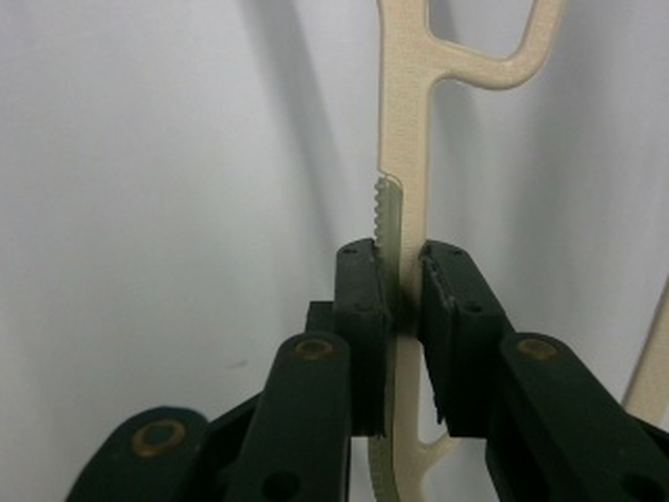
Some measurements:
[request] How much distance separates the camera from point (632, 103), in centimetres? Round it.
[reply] 14 cm
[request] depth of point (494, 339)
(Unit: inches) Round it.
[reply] 3 in
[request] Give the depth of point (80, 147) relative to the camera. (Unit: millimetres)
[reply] 154 mm
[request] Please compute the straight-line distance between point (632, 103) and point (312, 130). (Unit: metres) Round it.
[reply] 0.11 m
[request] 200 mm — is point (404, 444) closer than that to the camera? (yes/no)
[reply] yes
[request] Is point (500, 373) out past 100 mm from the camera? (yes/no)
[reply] no
